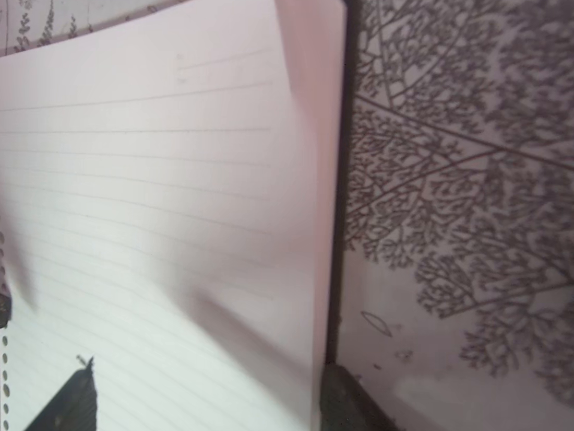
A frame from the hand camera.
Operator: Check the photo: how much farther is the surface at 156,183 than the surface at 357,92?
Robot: 2.4 centimeters
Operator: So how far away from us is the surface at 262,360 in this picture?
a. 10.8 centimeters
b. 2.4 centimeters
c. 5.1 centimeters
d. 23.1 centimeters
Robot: a.
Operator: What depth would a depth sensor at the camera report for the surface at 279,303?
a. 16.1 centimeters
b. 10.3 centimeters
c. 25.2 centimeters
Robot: b.
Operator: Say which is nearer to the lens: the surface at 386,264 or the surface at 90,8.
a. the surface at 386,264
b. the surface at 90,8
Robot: a.
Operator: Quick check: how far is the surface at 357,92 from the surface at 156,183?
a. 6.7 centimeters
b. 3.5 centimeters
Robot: a.
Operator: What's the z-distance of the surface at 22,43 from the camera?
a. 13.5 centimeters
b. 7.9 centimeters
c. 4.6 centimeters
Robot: a.
